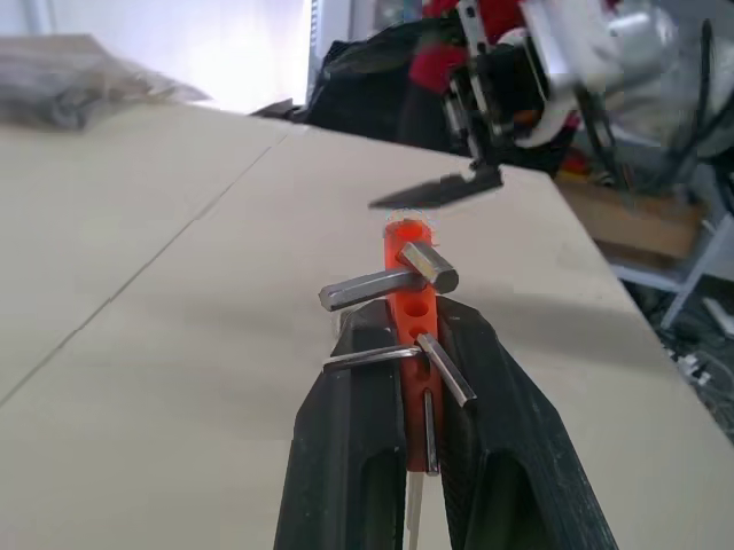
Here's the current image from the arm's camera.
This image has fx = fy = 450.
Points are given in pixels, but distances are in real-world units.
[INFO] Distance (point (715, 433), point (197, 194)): 43.7 cm.
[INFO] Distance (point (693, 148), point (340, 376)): 29.2 cm.
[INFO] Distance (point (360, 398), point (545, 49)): 20.2 cm.
